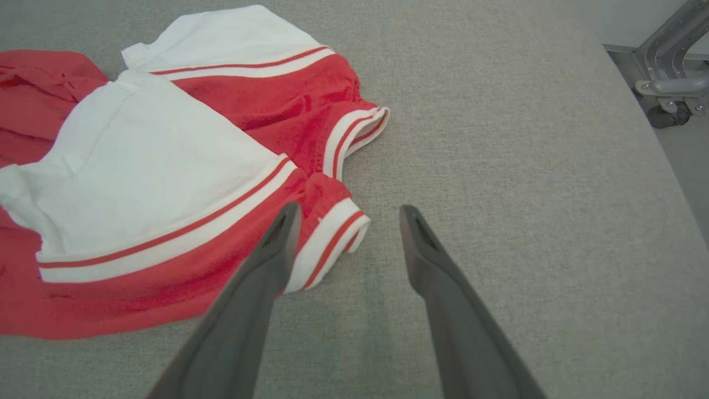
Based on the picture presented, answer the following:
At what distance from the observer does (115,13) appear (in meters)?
0.250

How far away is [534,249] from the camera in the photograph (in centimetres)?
17.8

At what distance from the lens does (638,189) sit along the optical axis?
200 mm

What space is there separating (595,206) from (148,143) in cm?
30.4

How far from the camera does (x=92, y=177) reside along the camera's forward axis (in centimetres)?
15.4

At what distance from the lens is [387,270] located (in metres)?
0.170

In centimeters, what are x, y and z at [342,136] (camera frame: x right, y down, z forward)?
(-0.7, -3.8, 17.0)

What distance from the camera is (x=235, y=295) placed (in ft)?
0.229

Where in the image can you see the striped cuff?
[332,232]

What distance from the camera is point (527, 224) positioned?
183 millimetres

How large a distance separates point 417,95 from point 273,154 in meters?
0.123

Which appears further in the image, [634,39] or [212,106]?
[634,39]

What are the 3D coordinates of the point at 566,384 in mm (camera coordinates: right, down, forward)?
(128, 113, 154)

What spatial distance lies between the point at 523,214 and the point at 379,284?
111mm

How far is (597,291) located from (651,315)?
42 millimetres

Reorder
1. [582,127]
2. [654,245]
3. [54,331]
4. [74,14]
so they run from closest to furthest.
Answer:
1. [54,331]
2. [654,245]
3. [582,127]
4. [74,14]

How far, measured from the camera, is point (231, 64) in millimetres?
203

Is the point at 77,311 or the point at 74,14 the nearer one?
the point at 77,311
